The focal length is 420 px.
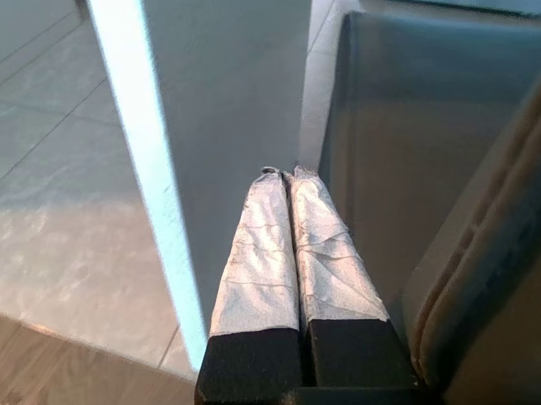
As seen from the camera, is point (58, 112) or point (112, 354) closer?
point (112, 354)

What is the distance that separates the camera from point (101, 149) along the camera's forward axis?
1157 mm

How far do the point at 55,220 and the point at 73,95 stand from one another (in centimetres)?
53.6

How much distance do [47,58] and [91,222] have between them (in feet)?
2.80

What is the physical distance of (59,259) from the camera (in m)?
0.91

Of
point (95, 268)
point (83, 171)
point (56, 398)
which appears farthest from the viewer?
point (83, 171)

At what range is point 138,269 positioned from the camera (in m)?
0.89

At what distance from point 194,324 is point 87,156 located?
715 millimetres

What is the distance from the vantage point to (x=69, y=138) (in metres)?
1.19

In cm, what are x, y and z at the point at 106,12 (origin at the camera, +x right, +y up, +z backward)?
(-10.5, 12.1, -26.7)

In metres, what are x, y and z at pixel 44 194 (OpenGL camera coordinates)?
(-0.569, 0.021, -1.040)

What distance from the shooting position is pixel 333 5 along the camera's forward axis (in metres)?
1.75

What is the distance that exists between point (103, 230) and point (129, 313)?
0.23 meters

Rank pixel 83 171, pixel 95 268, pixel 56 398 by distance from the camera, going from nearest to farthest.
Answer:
pixel 56 398 < pixel 95 268 < pixel 83 171

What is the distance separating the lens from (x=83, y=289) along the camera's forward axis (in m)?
0.85

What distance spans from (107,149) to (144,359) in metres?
0.63

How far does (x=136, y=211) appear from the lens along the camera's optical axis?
1007mm

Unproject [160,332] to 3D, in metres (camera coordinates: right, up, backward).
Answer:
(-0.210, -0.249, -0.798)

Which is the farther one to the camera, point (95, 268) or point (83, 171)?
point (83, 171)

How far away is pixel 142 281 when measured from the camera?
0.87 meters

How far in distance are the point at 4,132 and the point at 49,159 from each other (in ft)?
0.70

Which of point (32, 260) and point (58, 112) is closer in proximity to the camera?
point (32, 260)

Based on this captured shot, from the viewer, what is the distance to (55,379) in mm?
732
